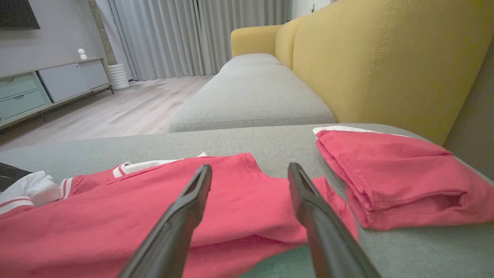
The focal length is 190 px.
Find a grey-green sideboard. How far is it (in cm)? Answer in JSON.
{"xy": [38, 89], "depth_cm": 167.7}
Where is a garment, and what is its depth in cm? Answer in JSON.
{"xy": [412, 188], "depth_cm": 18.7}
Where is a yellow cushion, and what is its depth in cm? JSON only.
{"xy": [388, 54], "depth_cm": 43.7}
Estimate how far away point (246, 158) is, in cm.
25.5
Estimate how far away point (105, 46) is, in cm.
271.0
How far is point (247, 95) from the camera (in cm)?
68.8
